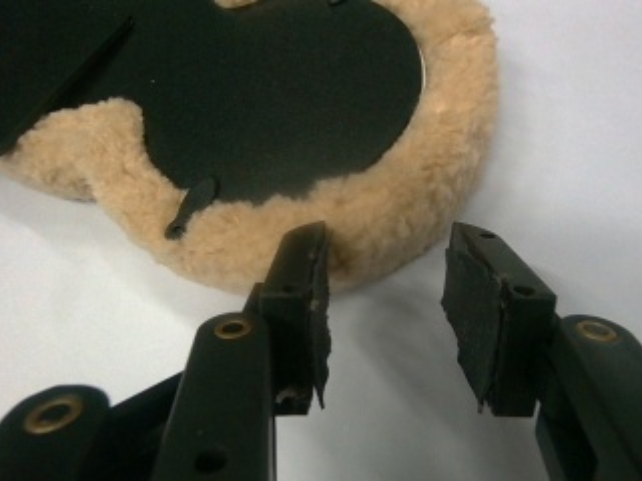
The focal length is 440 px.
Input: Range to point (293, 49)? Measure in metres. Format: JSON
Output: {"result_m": 0.141}
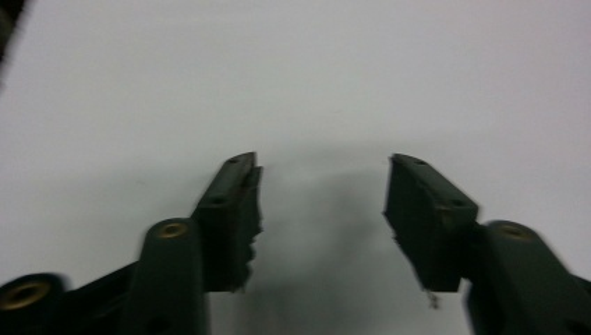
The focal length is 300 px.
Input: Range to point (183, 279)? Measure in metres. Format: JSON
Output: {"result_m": 0.056}
